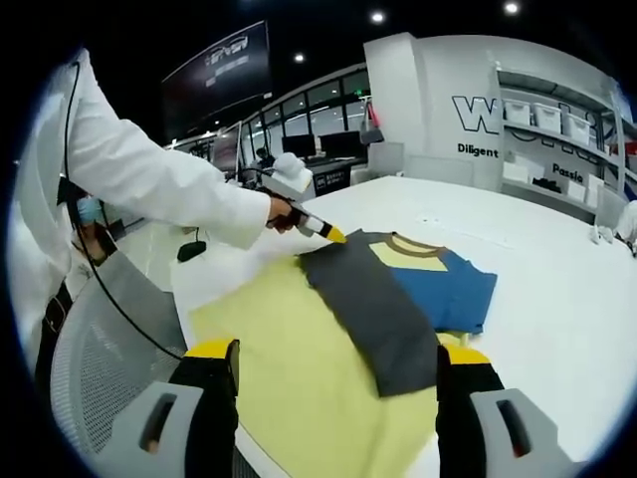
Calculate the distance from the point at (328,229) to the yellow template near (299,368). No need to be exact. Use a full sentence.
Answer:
The actual distance between the point at (328,229) and the yellow template near (299,368) is close to 25 cm.
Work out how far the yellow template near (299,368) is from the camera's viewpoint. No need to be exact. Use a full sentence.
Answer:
Measured from the camera, the yellow template near (299,368) is 21 cm away.
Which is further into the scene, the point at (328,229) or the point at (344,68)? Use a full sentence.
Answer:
In this photo, of the point at (328,229) and the point at (344,68), the more distant one is the point at (344,68).
